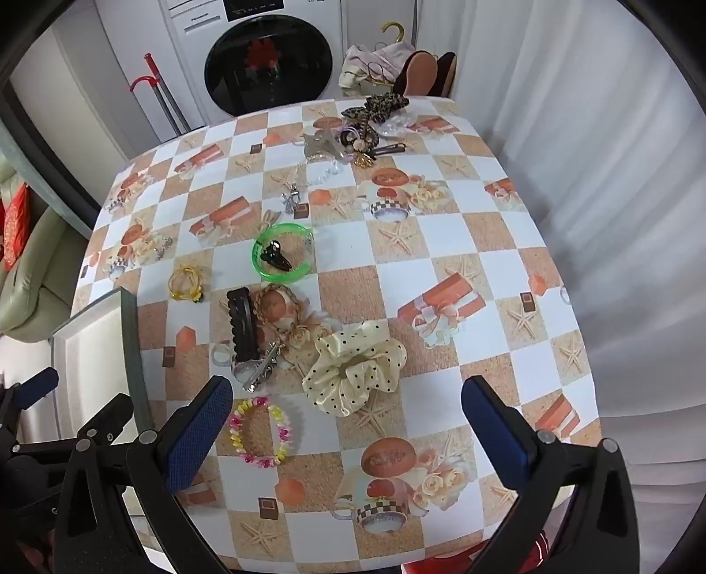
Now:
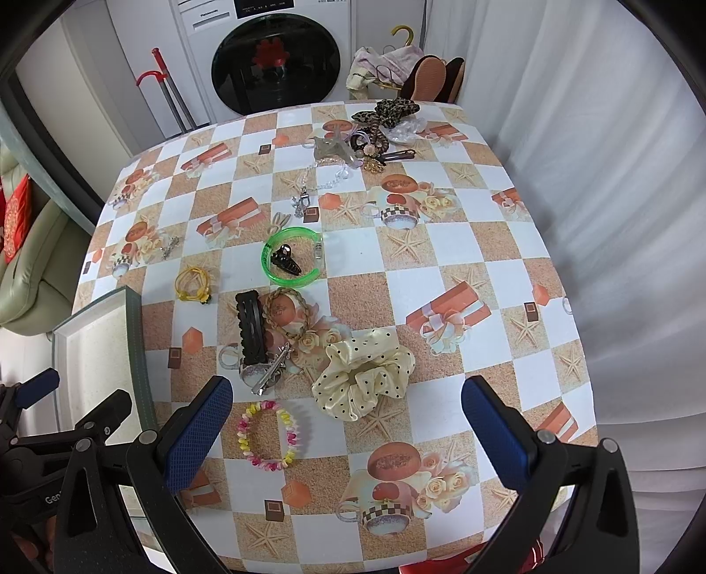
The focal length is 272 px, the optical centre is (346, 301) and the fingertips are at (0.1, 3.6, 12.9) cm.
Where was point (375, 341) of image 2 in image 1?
[364, 333]
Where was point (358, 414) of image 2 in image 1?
[350, 409]
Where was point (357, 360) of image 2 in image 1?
[346, 353]
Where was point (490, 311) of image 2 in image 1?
[485, 302]
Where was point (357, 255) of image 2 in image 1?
[347, 249]
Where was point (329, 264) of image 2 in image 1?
[320, 259]
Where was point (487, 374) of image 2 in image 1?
[483, 366]
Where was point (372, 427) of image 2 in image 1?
[365, 422]
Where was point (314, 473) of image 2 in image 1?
[307, 470]
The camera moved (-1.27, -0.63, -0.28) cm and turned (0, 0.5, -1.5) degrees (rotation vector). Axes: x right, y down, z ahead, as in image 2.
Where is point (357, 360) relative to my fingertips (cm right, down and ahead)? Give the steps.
Match in image 1: (346, 353)
Lens distortion: small
Without the rotation = (346, 353) rotated by (0, -0.5, 1.5) degrees = (342, 353)
Shift in x = 342 - 357 = -15 px
Pixels from centre = 342 - 346 = -4 px
Depth = (focal length * move right - pixels from centre * move ahead) / shift = (272 * (-1.27) - (-4) * (-0.28)) / (-15) = (-345.44 - 1.12) / (-15) = -346.56 / (-15) = 23.1 cm
Right of the camera = (x - centre x) * depth / focal length = (357 - 346) * 23.1 / 272 = 0.9 cm
Down from the camera = (y - centre y) * depth / focal length = (360 - 301) * 23.1 / 272 = 5.0 cm
Offset = (right, down, depth) - fingertips = (0.9, 5.0, 23.1) - (0.1, 3.6, 12.9) = (0.8, 1.4, 10.2) cm
Between the fingers? no
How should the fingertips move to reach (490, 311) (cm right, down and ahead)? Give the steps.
Match in image 1: (485, 302)
Lens distortion: too large to triangulate
Depth by eye ≈ 29.0 cm
Right of the camera ≈ 17.1 cm
Down from the camera ≈ 1.1 cm
Offset = (right, down, depth) - fingertips = (17.1, 1.1, 29.0) - (0.1, 3.6, 12.9) = (17.0, -2.5, 16.1) cm
Between the fingers? no
